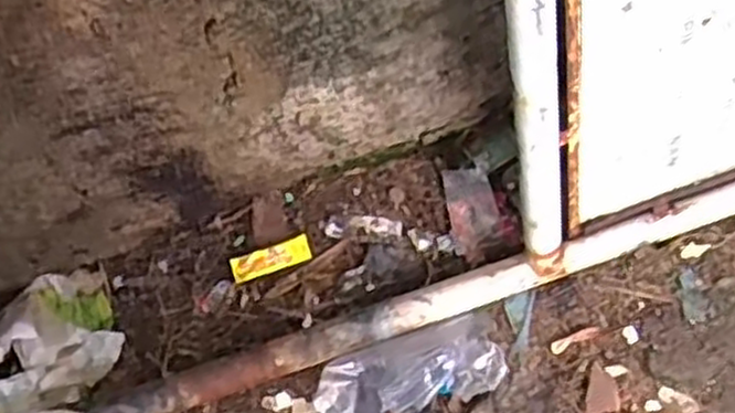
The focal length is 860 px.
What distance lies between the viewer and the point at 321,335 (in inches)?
49.94

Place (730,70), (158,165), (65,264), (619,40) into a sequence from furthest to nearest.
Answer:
(65,264) → (158,165) → (730,70) → (619,40)

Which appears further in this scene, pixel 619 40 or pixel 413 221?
pixel 413 221

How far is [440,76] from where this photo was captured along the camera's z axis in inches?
49.70

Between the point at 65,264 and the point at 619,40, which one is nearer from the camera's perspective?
the point at 619,40

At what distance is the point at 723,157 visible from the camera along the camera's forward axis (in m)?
1.232

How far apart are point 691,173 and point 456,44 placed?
1.301 feet

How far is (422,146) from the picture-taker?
1.419m

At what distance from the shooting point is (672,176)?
124.5 cm

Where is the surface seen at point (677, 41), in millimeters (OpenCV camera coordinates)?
(393, -210, 1074)

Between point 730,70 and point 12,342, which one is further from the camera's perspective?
point 12,342

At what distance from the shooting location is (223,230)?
1.391 m

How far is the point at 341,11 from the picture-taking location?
1087 millimetres

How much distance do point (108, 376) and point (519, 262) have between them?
63.5 centimetres

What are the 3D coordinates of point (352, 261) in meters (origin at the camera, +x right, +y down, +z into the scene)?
(-0.022, 0.085, 1.346)

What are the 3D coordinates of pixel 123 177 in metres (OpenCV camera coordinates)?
(-0.339, -0.040, 1.242)

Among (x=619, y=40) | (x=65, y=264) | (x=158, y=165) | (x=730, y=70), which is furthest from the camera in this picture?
(x=65, y=264)

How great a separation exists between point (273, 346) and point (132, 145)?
0.344m

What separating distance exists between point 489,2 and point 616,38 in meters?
0.208

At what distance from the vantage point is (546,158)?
110.3 cm

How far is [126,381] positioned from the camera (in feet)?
4.327

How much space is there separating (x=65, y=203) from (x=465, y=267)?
1.939 feet

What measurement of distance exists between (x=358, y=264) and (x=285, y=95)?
0.977 ft
